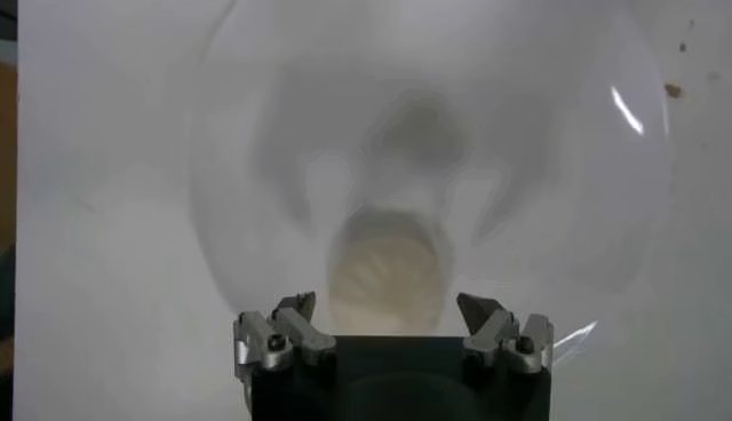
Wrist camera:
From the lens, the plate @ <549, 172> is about 26.9 cm away.
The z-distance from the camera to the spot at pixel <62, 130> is 25.3 cm.
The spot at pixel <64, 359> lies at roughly 27.4 cm from the camera.
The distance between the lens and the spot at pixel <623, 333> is 29.4 cm.
